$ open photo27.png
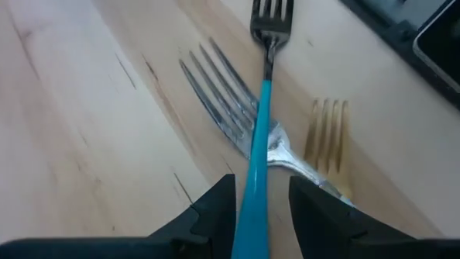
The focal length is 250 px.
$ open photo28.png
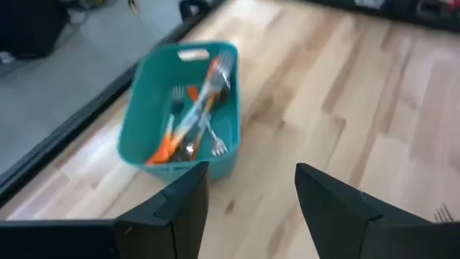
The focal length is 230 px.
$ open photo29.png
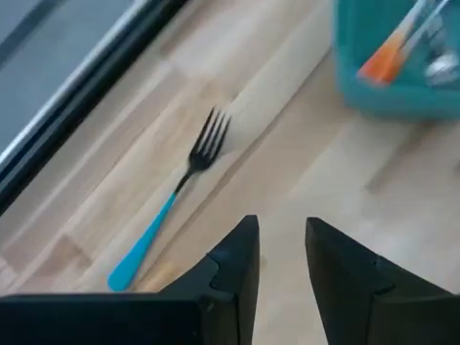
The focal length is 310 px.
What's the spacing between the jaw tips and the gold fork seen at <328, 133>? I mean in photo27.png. 4.8cm in a straight line.
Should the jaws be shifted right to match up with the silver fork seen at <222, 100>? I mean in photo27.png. Nope
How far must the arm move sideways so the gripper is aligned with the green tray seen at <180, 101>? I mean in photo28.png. 9.8cm left.
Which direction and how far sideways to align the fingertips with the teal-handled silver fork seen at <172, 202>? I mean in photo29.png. 8.1cm left, more or less.
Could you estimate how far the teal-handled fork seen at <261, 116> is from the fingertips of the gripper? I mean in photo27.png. Close to 3.7cm.
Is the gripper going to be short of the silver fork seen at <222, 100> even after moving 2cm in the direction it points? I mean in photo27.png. Yep
